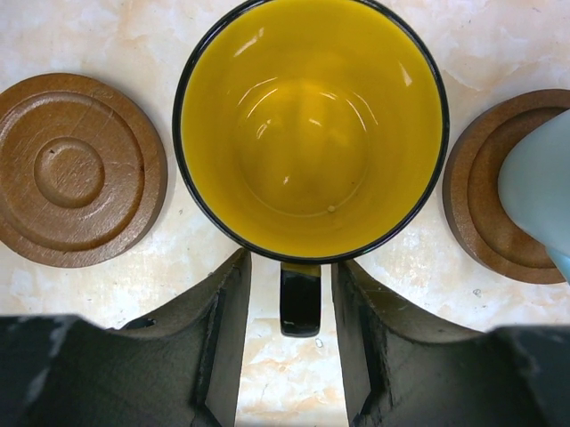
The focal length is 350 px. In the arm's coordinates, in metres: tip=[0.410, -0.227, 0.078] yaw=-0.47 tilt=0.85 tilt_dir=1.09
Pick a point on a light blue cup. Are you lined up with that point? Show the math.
Light blue cup: pixel (535, 171)
Going straight down, the gripper lands at: (291, 258)
Gap right in the picture ≈ 0.112 m
Gap up in the picture ≈ 0.039 m
Picture right, in the arm's axes = (cos(yaw), sin(yaw)) = (cos(-0.47), sin(-0.47)) = (0.892, -0.453)
Picture up, in the arm's axes = (-sin(yaw), cos(yaw)) = (0.453, 0.892)
Move = gap right × picture right + gap up × picture up = 0.112 × (0.892, -0.453) + 0.039 × (0.453, 0.892) = (0.118, -0.016) m
New position = tip + move = (0.410, -0.227) + (0.118, -0.016) = (0.528, -0.243) m
Length of the move = √(0.118² + (-0.016)²) = 0.119 m
Lined up (within 0.02 m)? 0.119 ≥ 0.02, so no
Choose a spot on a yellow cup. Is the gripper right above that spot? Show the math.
Yellow cup: pixel (312, 117)
Going straight down, the gripper lands at: (291, 258)
Gap right in the picture ≈ 0.010 m
Gap up in the picture ≈ 0.068 m
Picture right, in the arm's axes = (cos(yaw), sin(yaw)) = (cos(-0.47), sin(-0.47)) = (0.892, -0.453)
Picture up, in the arm's axes = (-sin(yaw), cos(yaw)) = (0.453, 0.892)
Move = gap right × picture right + gap up × picture up = 0.010 × (0.892, -0.453) + 0.068 × (0.453, 0.892) = (0.040, 0.056) m
New position = tip + move = (0.410, -0.227) + (0.040, 0.056) = (0.450, -0.171) m
Length of the move = √(0.040² + 0.056²) = 0.069 m
Lined up (within 0.02 m)? 0.069 ≥ 0.02, so no
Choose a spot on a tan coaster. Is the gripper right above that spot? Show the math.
Tan coaster: pixel (84, 159)
Going straight down, the gripper lands at: (291, 258)
Gap right in the picture ≈ -0.120 m
Gap up in the picture ≈ 0.050 m
Picture right, in the arm's axes = (cos(yaw), sin(yaw)) = (cos(-0.47), sin(-0.47)) = (0.892, -0.453)
Picture up, in the arm's axes = (-sin(yaw), cos(yaw)) = (0.453, 0.892)
Move = gap right × picture right + gap up × picture up = -0.120 × (0.892, -0.453) + 0.050 × (0.453, 0.892) = (-0.084, 0.099) m
New position = tip + move = (0.410, -0.227) + (-0.084, 0.099) = (0.326, -0.128) m
Length of the move = √((-0.084)² + 0.099²) = 0.130 m
Lined up (within 0.02 m)? 0.130 ≥ 0.02, so no
